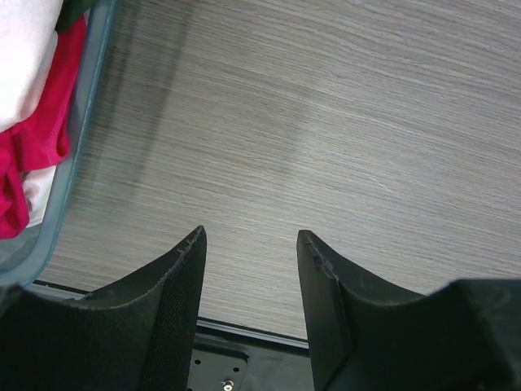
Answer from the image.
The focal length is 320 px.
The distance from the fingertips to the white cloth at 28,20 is 140 mm.
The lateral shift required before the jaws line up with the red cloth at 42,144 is 126 mm left.
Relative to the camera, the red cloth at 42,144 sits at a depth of 188 mm.
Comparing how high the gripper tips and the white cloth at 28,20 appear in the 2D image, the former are lower.
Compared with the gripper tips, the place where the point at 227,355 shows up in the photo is lower.
